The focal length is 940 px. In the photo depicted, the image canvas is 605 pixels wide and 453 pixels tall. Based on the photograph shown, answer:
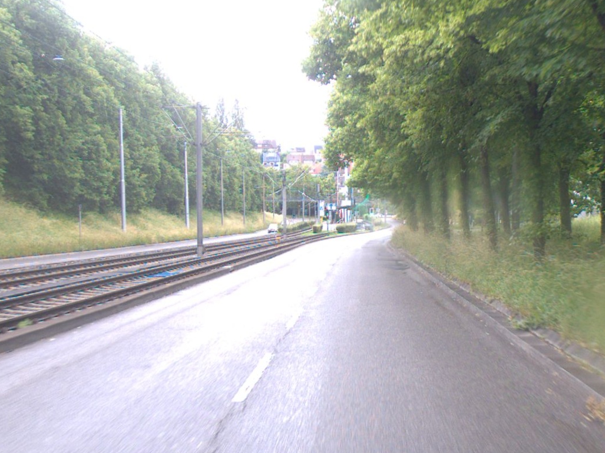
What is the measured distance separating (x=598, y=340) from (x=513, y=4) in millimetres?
5230

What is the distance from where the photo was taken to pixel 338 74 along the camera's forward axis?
87.4 ft

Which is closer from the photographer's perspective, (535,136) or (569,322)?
(569,322)

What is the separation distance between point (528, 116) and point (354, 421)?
41.2 ft

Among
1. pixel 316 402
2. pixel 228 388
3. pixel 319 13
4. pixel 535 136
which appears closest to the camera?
pixel 316 402

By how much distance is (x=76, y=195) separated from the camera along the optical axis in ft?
231

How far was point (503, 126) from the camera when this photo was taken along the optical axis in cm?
1862

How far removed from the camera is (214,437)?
689 centimetres

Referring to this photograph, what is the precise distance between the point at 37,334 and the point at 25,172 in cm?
5797

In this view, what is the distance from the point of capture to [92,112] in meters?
75.8

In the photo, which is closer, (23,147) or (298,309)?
(298,309)

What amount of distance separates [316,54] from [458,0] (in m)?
9.89

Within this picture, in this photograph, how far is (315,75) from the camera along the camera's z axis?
80.0 feet

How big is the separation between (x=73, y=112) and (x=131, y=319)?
6277 centimetres

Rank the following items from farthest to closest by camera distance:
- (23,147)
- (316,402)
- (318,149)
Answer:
(23,147) → (318,149) → (316,402)

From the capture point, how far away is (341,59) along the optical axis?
78.1 ft

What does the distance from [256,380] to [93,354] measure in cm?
272

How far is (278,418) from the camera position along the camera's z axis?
758cm

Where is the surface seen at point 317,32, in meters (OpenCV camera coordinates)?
(0.39, -4.67, 23.85)

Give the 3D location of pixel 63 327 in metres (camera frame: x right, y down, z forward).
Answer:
(-3.33, 1.34, 13.55)

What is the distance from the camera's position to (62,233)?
6512cm

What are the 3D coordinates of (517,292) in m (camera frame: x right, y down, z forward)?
(3.58, 1.05, 15.50)

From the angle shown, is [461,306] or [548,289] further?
[461,306]
